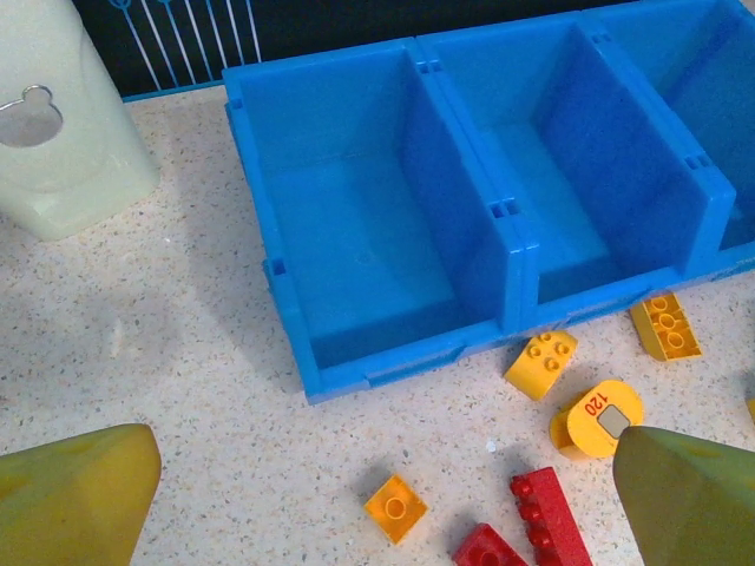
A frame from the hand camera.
Operator: Which direction, right or left as seen in the image, should the yellow block @ (662, 323) be nudged to get it closer to the beige bottle @ (77, 164)?
Robot: left
Operator: To decrease the gap between the yellow block @ (662, 323) and the beige bottle @ (77, 164) by moving only the yellow block @ (662, 323), do I sweep it left or right in the image?
Robot: left
Operator: If the photo is cropped starting at the lower edge, would the orange square lego @ (394, 507) be removed before the beige bottle @ (77, 164)?
Robot: yes
